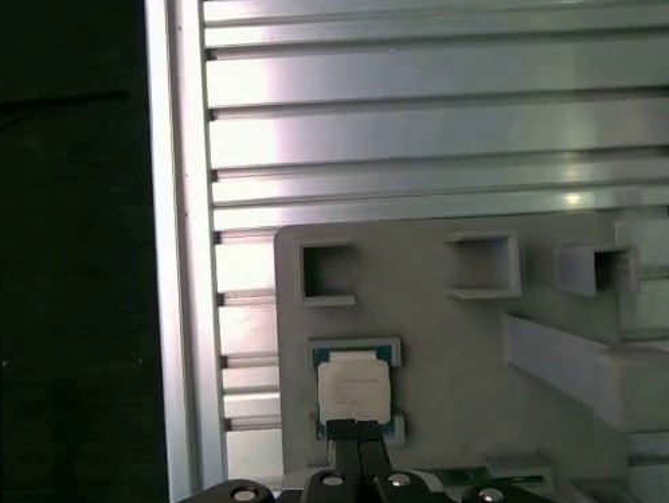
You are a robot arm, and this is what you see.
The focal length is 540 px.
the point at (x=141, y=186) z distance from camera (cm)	115.9
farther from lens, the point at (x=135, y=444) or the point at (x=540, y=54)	point at (x=135, y=444)
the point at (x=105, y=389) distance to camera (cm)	115.7
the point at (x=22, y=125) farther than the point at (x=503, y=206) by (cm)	80.6
